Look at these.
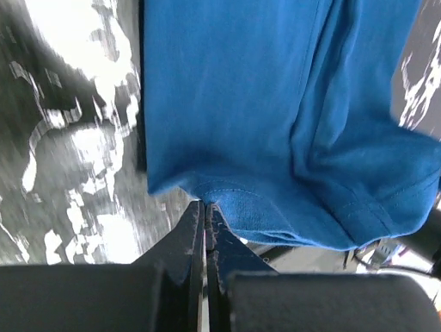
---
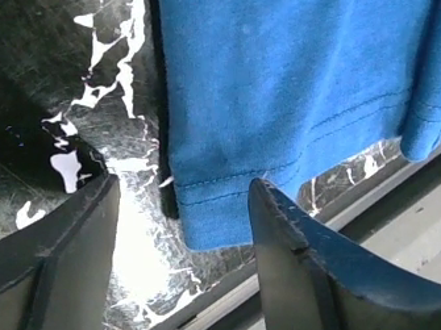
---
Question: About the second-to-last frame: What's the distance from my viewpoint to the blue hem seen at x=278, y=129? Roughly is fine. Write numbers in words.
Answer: Twenty-four centimetres.

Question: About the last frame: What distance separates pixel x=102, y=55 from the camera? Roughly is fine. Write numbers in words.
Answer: Thirteen centimetres.

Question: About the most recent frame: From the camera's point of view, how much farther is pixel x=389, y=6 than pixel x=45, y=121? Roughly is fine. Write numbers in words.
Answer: Five centimetres.

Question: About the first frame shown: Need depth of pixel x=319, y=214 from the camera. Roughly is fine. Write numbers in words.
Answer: Twenty-three centimetres.

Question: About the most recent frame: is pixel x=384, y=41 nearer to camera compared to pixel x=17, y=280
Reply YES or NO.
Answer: NO.

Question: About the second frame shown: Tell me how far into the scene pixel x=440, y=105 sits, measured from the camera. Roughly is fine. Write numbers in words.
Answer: Twenty centimetres.

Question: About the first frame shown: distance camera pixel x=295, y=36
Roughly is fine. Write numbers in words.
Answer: Twenty-one centimetres.

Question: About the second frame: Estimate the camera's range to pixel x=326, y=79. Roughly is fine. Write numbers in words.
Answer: Seventeen centimetres.

